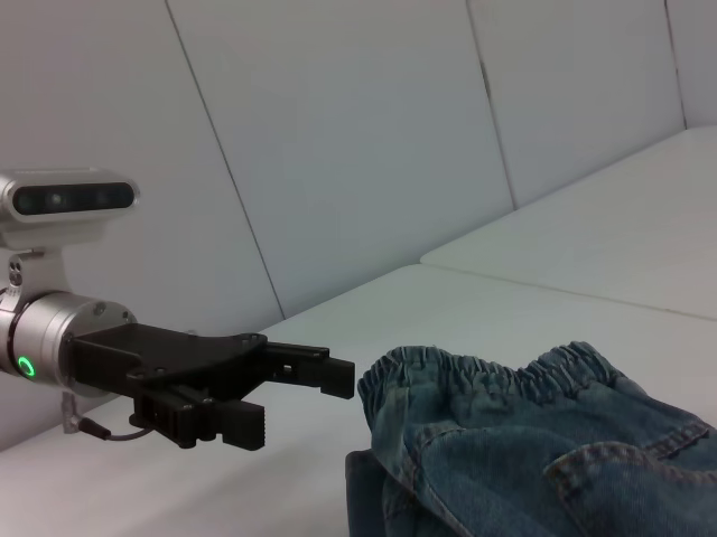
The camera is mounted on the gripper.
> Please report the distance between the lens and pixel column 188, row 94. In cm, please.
79.0
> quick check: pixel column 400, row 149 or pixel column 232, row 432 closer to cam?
pixel column 232, row 432
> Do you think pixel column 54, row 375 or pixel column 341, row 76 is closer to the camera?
pixel column 54, row 375
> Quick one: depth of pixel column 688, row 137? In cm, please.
110.3
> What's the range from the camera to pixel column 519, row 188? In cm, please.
100.9
